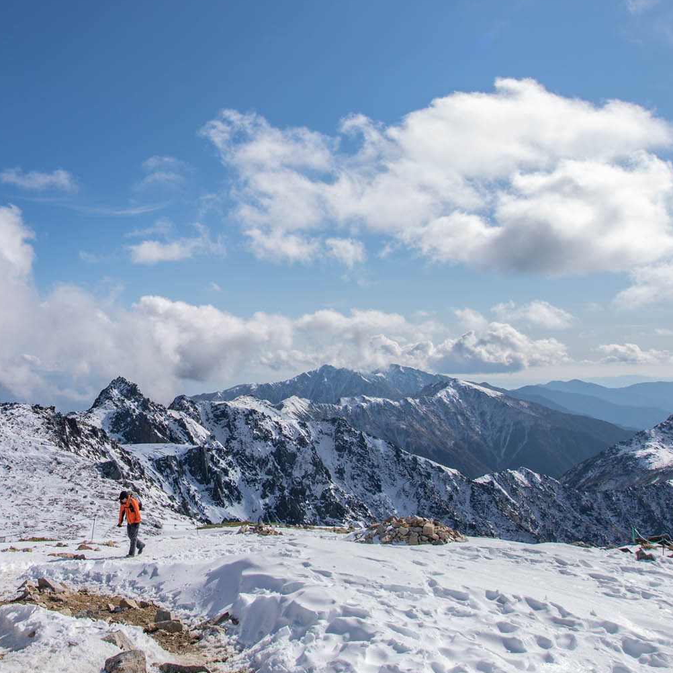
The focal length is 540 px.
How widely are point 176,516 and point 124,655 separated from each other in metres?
50.1

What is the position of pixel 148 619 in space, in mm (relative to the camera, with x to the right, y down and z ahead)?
(-3803, 5757, 11508)

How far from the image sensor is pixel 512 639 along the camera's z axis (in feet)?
31.8

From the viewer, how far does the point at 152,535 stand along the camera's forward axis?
1095 inches

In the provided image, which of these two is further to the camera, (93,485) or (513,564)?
(93,485)

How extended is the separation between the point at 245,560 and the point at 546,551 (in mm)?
11480

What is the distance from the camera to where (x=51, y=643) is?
8679mm

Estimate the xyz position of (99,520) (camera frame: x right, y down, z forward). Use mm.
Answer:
(-18344, 14344, 43686)

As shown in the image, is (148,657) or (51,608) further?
(51,608)

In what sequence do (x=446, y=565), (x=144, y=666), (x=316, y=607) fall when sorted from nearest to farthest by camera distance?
1. (x=144, y=666)
2. (x=316, y=607)
3. (x=446, y=565)

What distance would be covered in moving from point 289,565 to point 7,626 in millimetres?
6183

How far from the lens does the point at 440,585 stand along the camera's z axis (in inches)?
511

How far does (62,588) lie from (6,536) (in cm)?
2918

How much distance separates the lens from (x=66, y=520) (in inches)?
1718

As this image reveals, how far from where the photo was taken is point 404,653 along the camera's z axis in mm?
8740

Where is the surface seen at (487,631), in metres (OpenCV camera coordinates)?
(2.79, 5.36, 10.05)

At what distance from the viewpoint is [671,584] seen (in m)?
15.2

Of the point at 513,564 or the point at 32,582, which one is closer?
the point at 32,582

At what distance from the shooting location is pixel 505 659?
8.89 m

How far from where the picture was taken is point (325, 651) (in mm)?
8876

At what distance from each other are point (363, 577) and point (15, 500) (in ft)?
157

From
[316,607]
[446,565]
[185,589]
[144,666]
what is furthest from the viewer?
[446,565]

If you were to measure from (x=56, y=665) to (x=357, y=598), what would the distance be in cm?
552
